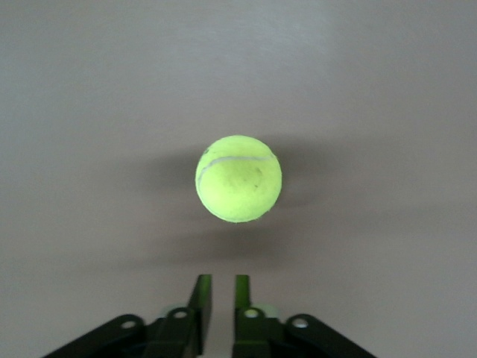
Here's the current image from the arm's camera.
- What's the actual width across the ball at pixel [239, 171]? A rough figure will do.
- 6 cm.
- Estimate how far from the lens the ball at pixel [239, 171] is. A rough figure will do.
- 19 cm.
